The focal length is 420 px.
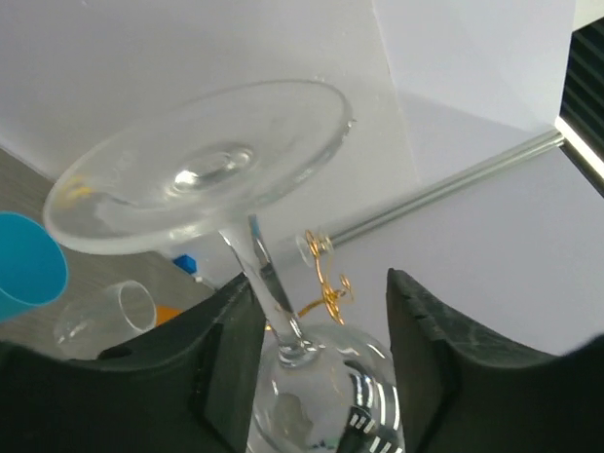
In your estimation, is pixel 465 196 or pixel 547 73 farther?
pixel 465 196

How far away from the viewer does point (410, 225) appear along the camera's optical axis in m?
1.025

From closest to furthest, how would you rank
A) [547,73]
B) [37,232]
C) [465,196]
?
[37,232]
[547,73]
[465,196]

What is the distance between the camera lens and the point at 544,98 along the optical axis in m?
0.894

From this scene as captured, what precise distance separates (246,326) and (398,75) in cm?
72.4

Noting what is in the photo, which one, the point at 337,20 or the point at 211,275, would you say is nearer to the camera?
the point at 337,20

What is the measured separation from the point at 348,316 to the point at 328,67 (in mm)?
548

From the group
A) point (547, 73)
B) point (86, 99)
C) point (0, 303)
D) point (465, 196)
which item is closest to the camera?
point (0, 303)

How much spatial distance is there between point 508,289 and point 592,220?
24.6 cm

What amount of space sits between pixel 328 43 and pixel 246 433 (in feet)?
2.131

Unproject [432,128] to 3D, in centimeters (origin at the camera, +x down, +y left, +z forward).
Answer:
(-20.9, -27.7, 87.2)

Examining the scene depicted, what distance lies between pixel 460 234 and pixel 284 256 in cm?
43.8

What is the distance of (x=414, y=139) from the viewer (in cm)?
88.6

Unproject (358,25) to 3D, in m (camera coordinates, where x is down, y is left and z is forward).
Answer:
(-0.315, -0.090, 0.653)

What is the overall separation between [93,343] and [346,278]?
0.654 meters

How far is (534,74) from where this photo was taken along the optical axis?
32.68 inches

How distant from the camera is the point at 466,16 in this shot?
2.251ft

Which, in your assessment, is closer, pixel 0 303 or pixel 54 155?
pixel 0 303

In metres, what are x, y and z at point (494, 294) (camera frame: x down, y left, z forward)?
(0.147, -0.413, 0.870)

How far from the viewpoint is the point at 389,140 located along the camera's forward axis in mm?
867

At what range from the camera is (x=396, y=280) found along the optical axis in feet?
0.426

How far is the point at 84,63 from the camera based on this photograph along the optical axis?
0.594 meters

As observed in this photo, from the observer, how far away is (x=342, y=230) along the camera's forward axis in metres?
1.067
